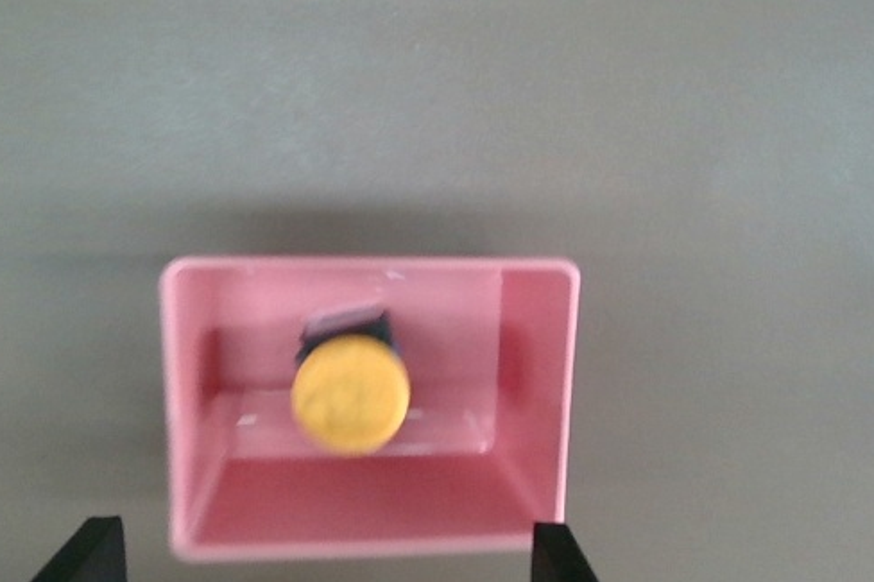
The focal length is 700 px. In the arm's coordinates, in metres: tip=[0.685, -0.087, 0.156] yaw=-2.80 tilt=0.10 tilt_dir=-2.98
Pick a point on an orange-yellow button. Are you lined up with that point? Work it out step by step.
Orange-yellow button: pixel (350, 387)
Spot straight below the gripper: (325, 436)
Error right in the picture ≈ 0.009 m
Error up in the picture ≈ 0.017 m
Picture right, in the arm's axes = (cos(yaw), sin(yaw)) = (cos(-2.80), sin(-2.80)) = (-0.942, -0.335)
Picture up, in the arm's axes = (-sin(yaw), cos(yaw)) = (0.335, -0.942)
Move = error right × picture right + error up × picture up = 0.009 × (-0.942, -0.335) + 0.017 × (0.335, -0.942) = (-0.003, -0.019) m
Goal = tip + move = (0.685, -0.087) + (-0.003, -0.019) = (0.682, -0.106) m
Distance to move = √((-0.003)² + (-0.019)²) = 0.019 m
Lined up (within 0.02 m)? 0.019 < 0.02, so yes
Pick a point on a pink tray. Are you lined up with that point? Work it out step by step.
Pink tray: pixel (473, 468)
Spot straight below the gripper: (325, 436)
Error right in the picture ≈ 0.067 m
Error up in the picture ≈ -0.042 m
Picture right, in the arm's axes = (cos(yaw), sin(yaw)) = (cos(-2.80), sin(-2.80)) = (-0.942, -0.335)
Picture up, in the arm's axes = (-sin(yaw), cos(yaw)) = (0.335, -0.942)
Move = error right × picture right + error up × picture up = 0.067 × (-0.942, -0.335) + (-0.042) × (0.335, -0.942) = (-0.077, 0.017) m
Goal = tip + move = (0.685, -0.087) + (-0.077, 0.017) = (0.608, -0.070) m
Distance to move = √((-0.077)² + 0.017²) = 0.079 m
Lined up (within 0.02 m)? 0.079 ≥ 0.02, so no
